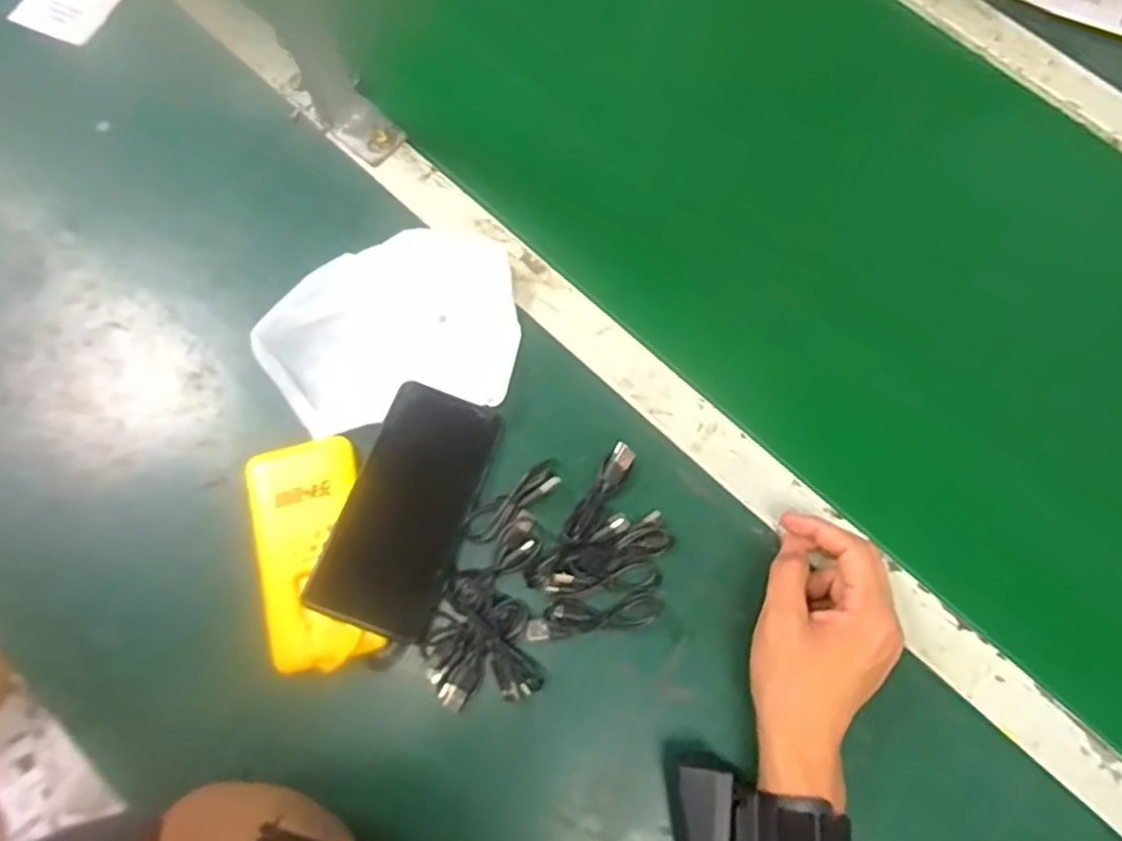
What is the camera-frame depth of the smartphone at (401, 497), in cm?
47.8
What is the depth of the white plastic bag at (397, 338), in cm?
50.0
